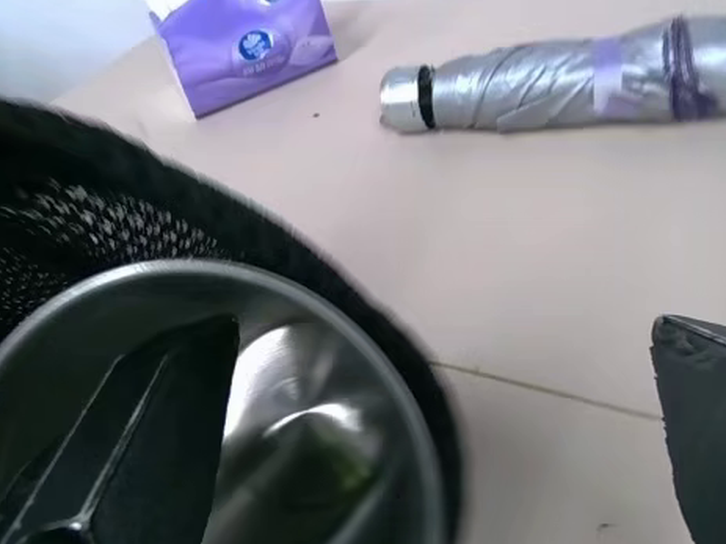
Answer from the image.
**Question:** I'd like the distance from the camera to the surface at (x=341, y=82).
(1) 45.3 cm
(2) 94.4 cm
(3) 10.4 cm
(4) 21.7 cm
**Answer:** 1

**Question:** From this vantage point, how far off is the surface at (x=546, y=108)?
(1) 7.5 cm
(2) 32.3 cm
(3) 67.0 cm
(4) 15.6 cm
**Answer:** 2

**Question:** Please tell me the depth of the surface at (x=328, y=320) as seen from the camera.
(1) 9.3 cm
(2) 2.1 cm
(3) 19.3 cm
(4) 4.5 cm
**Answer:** 1

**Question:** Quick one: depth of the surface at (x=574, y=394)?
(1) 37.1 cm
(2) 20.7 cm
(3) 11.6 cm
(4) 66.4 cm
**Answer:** 2

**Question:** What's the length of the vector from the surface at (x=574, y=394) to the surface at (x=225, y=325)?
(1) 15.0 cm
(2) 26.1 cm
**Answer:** 1

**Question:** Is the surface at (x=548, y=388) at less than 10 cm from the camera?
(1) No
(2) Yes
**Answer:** 1

